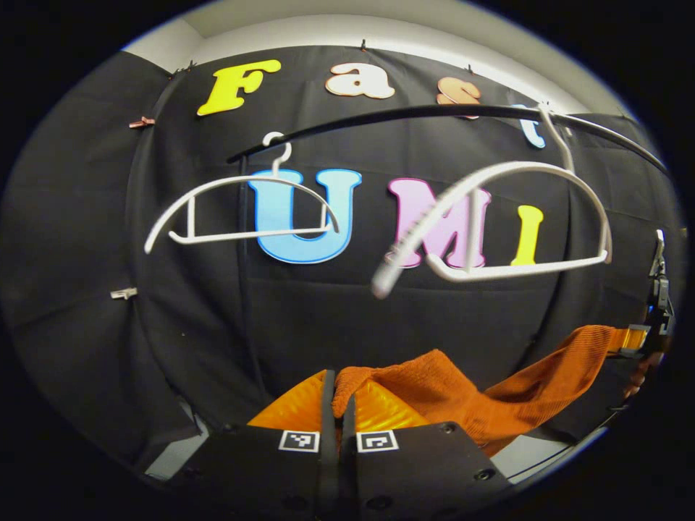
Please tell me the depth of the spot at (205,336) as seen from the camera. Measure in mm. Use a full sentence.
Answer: The depth of the spot at (205,336) is 674 millimetres.
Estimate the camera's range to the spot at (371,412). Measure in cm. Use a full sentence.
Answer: The spot at (371,412) has a depth from the camera of 8 centimetres.
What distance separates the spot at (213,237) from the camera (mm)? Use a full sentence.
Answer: The camera is separated from the spot at (213,237) by 259 millimetres.
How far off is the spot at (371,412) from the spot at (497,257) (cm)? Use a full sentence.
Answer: The segment joining the spot at (497,257) and the spot at (371,412) has a length of 84 centimetres.
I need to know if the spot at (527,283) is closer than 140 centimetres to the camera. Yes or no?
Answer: yes
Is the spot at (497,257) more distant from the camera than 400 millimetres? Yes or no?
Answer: yes
